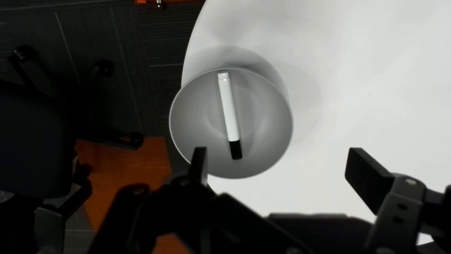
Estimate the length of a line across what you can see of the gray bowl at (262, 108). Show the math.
True size ~ 17.2 cm
Edges: (178, 92), (284, 151)
Size in the image = sqrt((284 - 178)**2 + (151 - 92)**2) = 121 px
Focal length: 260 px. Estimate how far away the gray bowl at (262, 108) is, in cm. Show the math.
Distance = focal length * true size / size in the image = 260 * 17.2 / 121 = 37.0 cm
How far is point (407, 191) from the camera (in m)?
0.108
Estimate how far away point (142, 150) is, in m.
1.349
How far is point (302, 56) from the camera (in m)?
0.370
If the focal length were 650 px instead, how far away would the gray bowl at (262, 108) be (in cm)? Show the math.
Distance = focal length * true size / size in the image = 650 * 17.2 / 121 = 92.4 cm
